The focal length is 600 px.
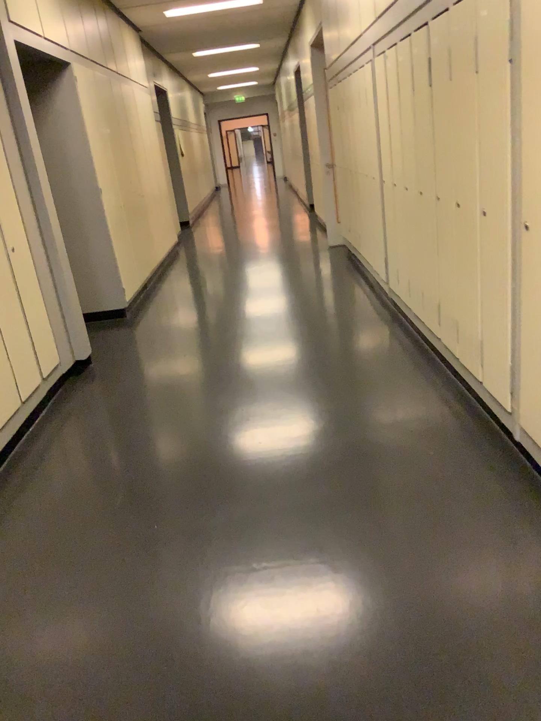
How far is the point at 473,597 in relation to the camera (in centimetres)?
180

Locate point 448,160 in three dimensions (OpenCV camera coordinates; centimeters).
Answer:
(83, -89, 277)

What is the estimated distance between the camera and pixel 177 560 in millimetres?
2141

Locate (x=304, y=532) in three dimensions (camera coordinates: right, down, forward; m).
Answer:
(0.13, 0.66, 2.20)

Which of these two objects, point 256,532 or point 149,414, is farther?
point 149,414

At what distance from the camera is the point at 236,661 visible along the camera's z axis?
1.69 m

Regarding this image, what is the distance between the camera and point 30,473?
9.43 ft

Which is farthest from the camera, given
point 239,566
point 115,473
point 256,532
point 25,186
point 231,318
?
point 231,318

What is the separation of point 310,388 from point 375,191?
195 cm

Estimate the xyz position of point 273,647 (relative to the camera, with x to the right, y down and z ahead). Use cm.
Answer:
(1, 85, 172)

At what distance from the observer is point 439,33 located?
2686 millimetres

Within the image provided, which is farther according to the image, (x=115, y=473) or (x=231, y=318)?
(x=231, y=318)

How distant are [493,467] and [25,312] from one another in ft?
8.70

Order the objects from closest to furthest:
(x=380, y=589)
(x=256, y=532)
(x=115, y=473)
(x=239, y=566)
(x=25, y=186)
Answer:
(x=380, y=589)
(x=239, y=566)
(x=256, y=532)
(x=115, y=473)
(x=25, y=186)

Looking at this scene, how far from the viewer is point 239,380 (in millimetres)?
3674

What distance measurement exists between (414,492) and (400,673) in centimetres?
85

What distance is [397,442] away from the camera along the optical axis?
8.95ft

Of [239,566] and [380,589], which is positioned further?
[239,566]

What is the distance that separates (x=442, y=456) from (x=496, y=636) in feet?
3.23

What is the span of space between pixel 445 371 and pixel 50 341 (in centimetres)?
243

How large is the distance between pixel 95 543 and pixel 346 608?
1021mm

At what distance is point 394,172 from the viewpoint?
12.6 feet

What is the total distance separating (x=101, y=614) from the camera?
193 centimetres
